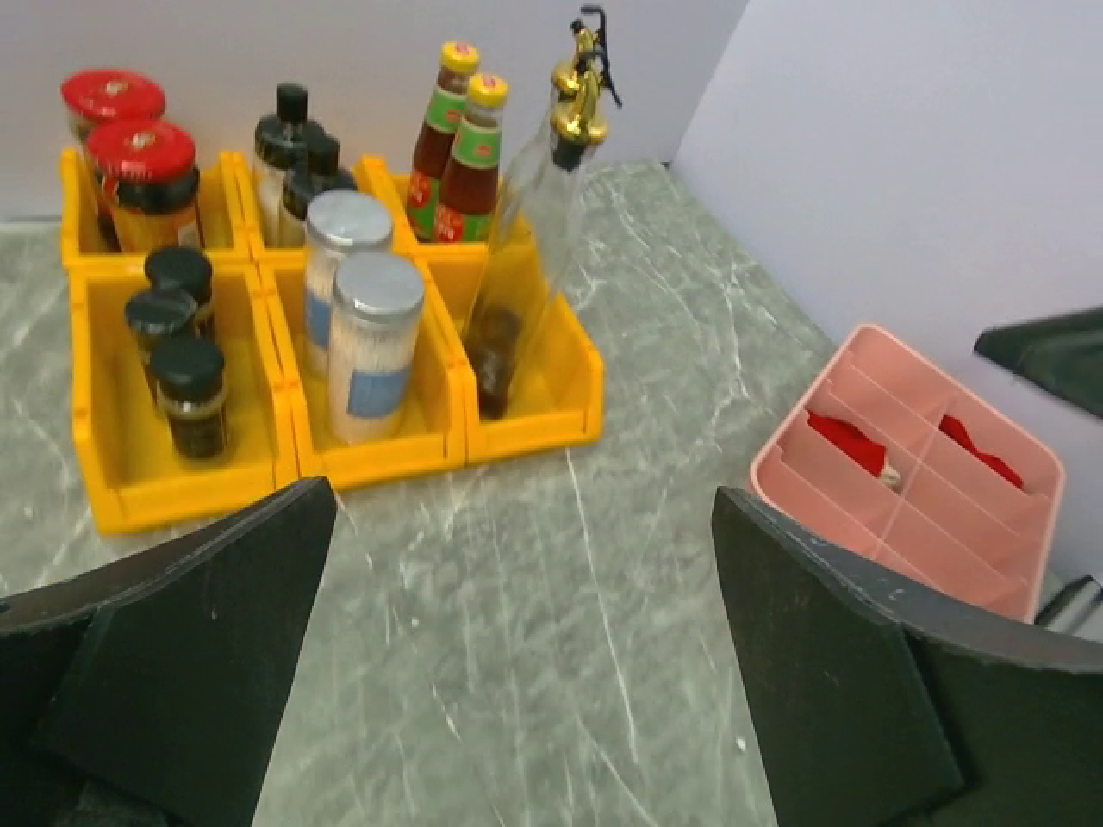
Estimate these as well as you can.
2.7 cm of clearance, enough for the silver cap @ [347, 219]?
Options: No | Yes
No
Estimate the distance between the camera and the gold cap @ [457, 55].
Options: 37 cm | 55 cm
55 cm
